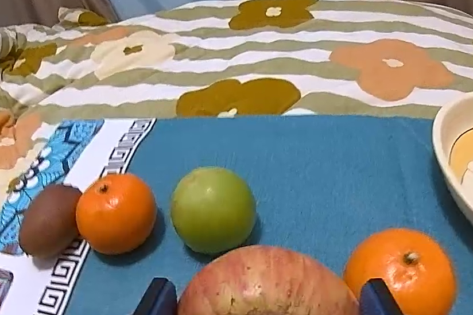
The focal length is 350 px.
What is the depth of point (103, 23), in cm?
131.7
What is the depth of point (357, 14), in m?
0.936
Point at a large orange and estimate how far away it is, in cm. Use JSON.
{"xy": [403, 257], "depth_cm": 15.3}
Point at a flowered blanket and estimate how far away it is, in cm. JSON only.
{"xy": [266, 55], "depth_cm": 80.2}
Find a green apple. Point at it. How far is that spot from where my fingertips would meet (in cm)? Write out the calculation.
Where the fingertips would meet: pixel (271, 291), depth ~ 12.9 cm
Green apple: pixel (212, 208), depth ~ 19.8 cm
Ahead = object depth - fingertip depth = 19.8 - 12.9 = 6.9 cm
Right of the fingertips ~ -3.3 cm
Down from the fingertips ~ -2.9 cm
Distance = sqrt(ahead**2 + right**2 + down**2) = sqrt(6.9**2 + (-3.3)**2 + (-2.9)**2) = 8.2 cm
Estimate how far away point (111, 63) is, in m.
0.871
